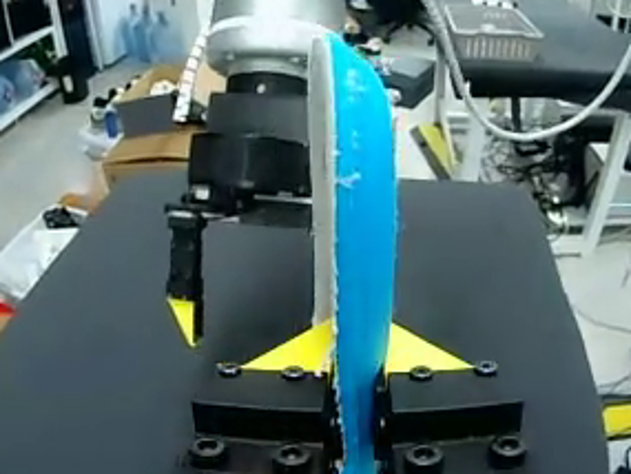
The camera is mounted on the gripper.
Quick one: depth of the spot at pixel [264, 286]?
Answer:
approximately 56.4 cm
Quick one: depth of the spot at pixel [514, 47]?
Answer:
approximately 107.3 cm
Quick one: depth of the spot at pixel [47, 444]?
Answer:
approximately 39.5 cm
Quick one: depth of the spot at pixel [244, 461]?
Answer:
approximately 7.5 cm
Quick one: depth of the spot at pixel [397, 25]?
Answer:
approximately 363.9 cm
